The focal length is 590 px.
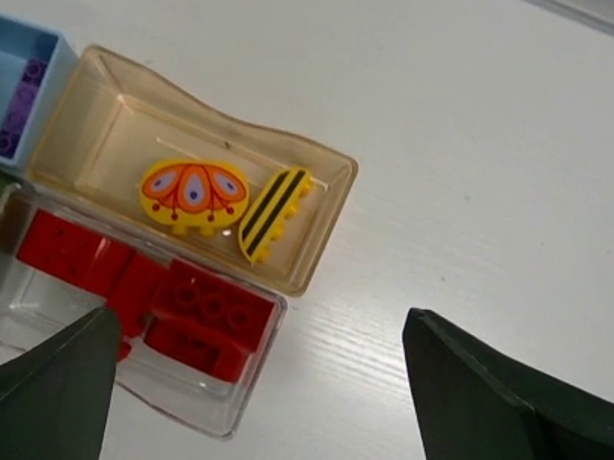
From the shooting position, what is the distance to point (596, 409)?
0.09 m

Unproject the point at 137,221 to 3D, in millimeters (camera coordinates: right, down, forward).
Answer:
(-95, -5, 327)

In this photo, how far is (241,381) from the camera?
36.3 centimetres

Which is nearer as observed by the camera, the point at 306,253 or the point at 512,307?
the point at 306,253

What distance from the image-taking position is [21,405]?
0.284 ft

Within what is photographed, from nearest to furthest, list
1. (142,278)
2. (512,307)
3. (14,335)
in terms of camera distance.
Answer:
(142,278), (14,335), (512,307)

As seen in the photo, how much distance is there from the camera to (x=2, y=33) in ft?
1.08

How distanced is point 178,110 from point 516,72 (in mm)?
223

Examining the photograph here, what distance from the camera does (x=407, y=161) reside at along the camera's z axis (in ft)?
1.27

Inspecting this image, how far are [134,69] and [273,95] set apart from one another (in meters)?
0.10

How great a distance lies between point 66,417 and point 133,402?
0.880ft

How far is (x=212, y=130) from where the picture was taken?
371 millimetres

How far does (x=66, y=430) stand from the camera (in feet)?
0.35

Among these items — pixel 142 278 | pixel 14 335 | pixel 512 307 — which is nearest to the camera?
pixel 142 278

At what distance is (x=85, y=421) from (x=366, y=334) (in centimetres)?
27.2

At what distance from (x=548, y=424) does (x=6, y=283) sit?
0.35m

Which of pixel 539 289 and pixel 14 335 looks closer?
pixel 14 335

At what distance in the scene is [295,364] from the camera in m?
0.37

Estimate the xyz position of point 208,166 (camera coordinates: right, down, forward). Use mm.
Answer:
(-57, -37, 341)

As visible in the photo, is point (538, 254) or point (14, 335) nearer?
point (14, 335)

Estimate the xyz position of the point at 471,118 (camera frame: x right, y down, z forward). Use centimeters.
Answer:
(10.7, -7.3, 39.4)

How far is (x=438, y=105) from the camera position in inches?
15.45
